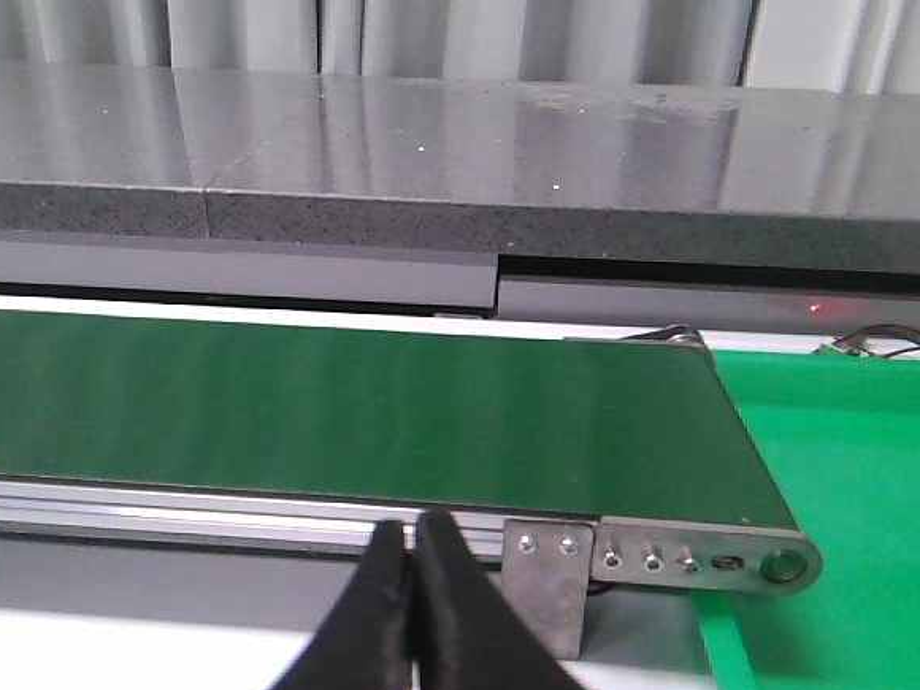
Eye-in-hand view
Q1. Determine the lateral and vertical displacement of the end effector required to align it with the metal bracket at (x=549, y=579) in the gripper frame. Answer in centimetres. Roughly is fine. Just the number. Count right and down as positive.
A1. +5, +12

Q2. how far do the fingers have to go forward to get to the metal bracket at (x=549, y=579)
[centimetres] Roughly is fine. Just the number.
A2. 16

